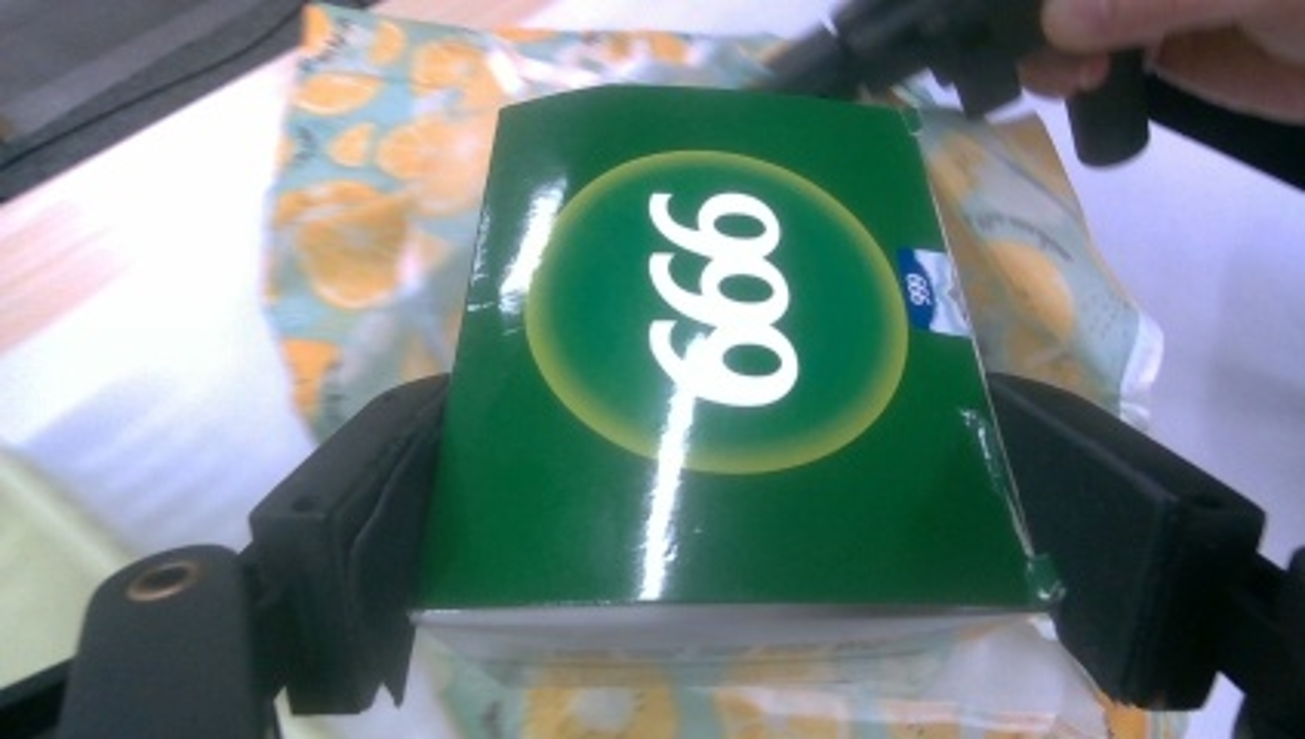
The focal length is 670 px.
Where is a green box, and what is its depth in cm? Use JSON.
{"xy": [721, 451], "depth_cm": 7.3}
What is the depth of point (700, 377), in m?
0.077
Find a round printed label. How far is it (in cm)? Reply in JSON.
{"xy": [718, 312], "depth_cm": 8.2}
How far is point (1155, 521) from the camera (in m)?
0.062
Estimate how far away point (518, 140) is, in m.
0.098
